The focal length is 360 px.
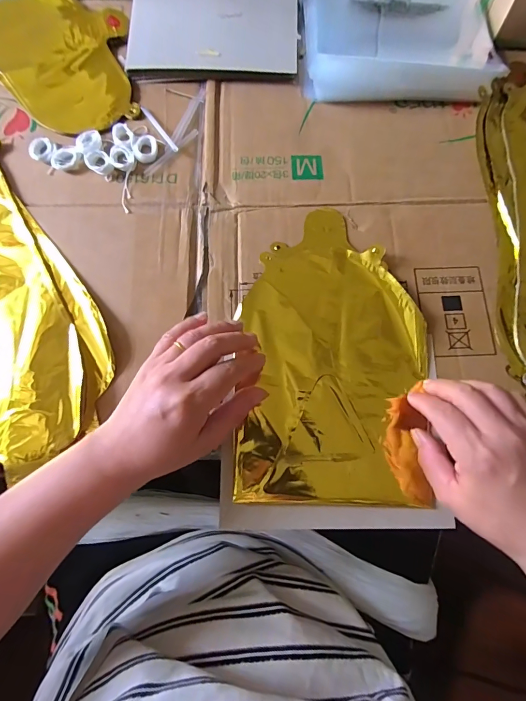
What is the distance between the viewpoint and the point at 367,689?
288mm

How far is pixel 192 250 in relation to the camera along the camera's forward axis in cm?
36.4

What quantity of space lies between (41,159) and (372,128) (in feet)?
1.200

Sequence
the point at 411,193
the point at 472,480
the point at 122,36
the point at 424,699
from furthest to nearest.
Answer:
the point at 424,699, the point at 122,36, the point at 411,193, the point at 472,480

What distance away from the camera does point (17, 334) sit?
1.115 ft

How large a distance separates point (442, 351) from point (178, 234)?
0.925 feet

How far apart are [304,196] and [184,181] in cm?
13.0

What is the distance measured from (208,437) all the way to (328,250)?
212 mm

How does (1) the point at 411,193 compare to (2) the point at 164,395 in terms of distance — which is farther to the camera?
(1) the point at 411,193

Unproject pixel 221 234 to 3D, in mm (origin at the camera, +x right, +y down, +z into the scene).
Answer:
(-42, -119, 368)

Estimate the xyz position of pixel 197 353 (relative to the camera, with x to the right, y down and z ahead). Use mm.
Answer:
(-47, 2, 266)

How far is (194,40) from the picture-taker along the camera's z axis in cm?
43.1

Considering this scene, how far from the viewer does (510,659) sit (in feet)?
1.750

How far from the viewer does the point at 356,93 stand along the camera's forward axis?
16.25 inches

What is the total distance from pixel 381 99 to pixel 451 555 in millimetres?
685

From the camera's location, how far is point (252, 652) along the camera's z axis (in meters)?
0.287

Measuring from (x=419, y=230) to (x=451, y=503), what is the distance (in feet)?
0.842

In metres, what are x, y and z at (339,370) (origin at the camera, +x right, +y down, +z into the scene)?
(0.069, 0.018, 0.325)

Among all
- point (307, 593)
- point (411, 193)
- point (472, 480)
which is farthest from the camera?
point (411, 193)

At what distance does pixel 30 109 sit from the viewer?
1.387ft

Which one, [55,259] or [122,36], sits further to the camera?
[122,36]

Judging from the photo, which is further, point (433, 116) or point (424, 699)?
point (424, 699)

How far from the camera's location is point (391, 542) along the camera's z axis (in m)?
0.405
